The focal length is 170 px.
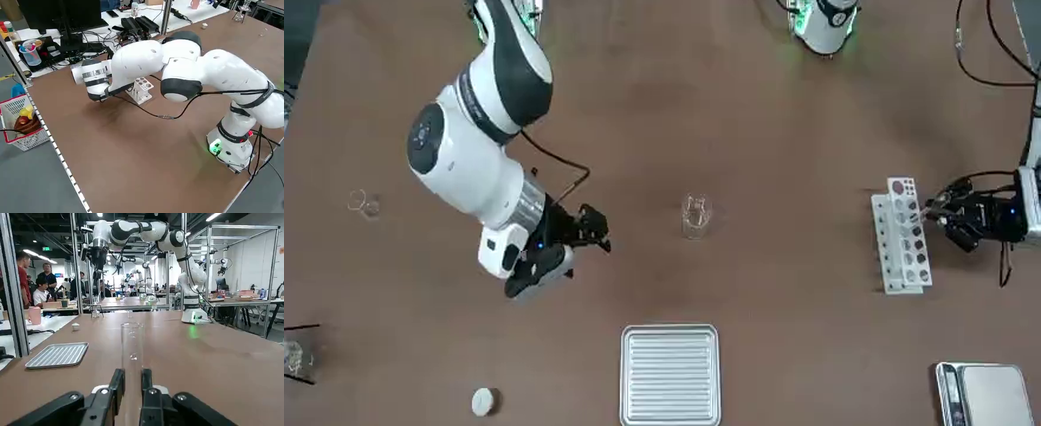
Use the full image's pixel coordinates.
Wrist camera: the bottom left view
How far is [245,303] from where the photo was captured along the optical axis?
289.4 cm

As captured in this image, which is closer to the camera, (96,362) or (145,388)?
(145,388)

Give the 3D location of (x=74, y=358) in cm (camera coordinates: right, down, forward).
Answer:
(-27.8, 15.0, 69.7)

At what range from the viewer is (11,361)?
69.9 centimetres

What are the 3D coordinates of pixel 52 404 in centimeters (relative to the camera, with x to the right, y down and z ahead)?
(-5.1, 4.6, 9.6)

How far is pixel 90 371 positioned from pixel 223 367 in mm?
469

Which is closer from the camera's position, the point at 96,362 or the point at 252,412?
the point at 252,412

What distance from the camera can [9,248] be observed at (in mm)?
629

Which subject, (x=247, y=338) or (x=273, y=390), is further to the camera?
(x=247, y=338)

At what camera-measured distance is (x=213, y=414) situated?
3.39 inches

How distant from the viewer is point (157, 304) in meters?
2.716

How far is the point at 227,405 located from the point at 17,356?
2.633ft

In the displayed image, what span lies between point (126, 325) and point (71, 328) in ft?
3.989

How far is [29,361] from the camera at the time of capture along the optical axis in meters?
0.692

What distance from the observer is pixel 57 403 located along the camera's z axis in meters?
0.097

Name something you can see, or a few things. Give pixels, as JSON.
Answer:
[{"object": "clear test tube", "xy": [132, 342]}]

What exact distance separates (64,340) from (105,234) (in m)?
0.600

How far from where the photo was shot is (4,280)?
65.4cm
